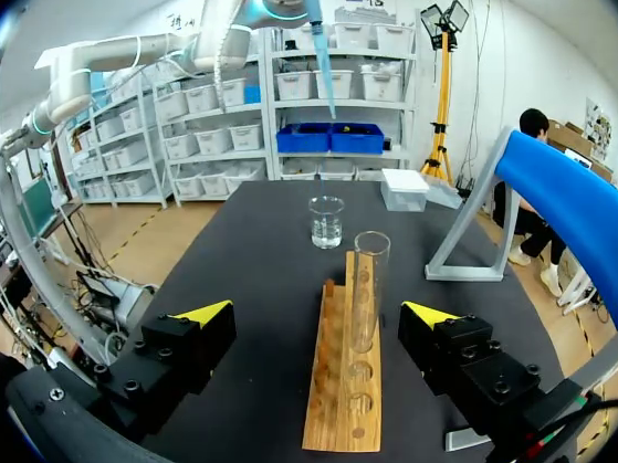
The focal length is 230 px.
Which one is deeper in the image, the spot at pixel (474, 160) or the spot at pixel (384, 197)? -> spot at pixel (474, 160)
Can you tell how far the spot at pixel (502, 328) is from the camera? In feet, please. Number only. -> 0.8
I'd like to know the distance between the spot at pixel (287, 414) and the spot at pixel (295, 176). In feet, please. Number only. -> 6.4
Please compute the straight-line distance between the spot at pixel (127, 228) and the spot at pixel (474, 160). In feet, please. Number only. -> 12.9
